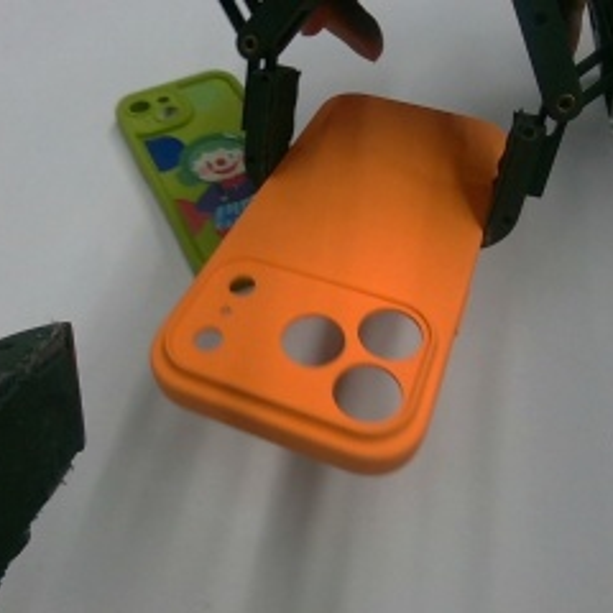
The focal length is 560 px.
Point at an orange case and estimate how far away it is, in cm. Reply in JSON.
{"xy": [335, 379], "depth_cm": 14.0}
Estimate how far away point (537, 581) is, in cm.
19.4
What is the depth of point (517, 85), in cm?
35.3
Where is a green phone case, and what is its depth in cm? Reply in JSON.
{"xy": [180, 118], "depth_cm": 31.2}
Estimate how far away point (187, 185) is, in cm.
28.4
